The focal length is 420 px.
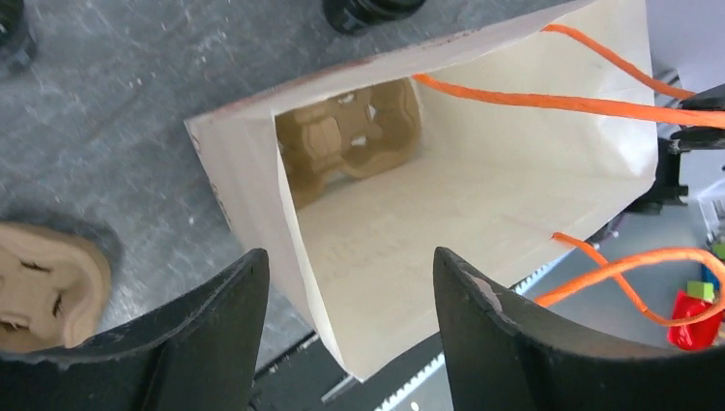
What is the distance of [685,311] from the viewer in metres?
0.695

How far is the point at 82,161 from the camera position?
349 millimetres

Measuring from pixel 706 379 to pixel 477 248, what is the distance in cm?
24.4

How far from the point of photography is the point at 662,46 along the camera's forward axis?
701 mm

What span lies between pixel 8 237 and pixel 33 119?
117 millimetres

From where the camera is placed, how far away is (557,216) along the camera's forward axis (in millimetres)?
293

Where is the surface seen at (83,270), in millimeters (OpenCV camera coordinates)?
(-200, 46, 293)

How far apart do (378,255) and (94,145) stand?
26.3 centimetres

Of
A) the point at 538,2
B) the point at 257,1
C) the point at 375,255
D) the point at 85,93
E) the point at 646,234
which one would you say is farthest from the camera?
the point at 646,234

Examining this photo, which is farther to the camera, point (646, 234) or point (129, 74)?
point (646, 234)

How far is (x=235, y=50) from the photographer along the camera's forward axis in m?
0.401

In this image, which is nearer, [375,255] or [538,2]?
[375,255]

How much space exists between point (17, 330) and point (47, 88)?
0.633ft

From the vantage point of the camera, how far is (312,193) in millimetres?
427

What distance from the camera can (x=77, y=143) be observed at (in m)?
0.347

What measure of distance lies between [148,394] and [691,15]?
85.9cm

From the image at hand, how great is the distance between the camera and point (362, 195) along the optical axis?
0.409 m

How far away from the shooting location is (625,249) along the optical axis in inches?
25.53

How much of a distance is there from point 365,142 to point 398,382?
0.899 feet

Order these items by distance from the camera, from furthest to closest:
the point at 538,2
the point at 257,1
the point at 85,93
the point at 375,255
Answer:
the point at 538,2, the point at 257,1, the point at 85,93, the point at 375,255

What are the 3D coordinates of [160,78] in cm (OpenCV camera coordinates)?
(-18.4, -11.5, 37.3)

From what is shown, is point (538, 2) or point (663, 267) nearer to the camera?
point (538, 2)

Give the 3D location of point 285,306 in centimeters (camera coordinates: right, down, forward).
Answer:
(-7.9, 10.3, 42.6)
